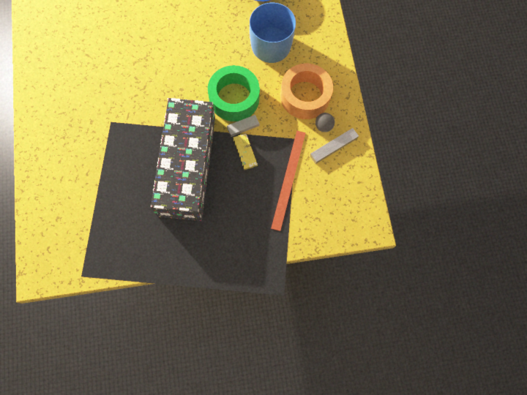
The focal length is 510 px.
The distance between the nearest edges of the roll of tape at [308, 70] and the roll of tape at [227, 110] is 4.8 cm.
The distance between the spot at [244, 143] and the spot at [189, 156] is 14.1 cm.
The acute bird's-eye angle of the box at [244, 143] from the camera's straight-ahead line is 24°.
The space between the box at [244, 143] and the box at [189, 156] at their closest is 4.6 cm.
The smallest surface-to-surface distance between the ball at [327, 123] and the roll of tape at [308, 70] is 0.6 cm.
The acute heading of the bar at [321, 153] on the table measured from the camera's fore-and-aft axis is 53°.
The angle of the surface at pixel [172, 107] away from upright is 90°.
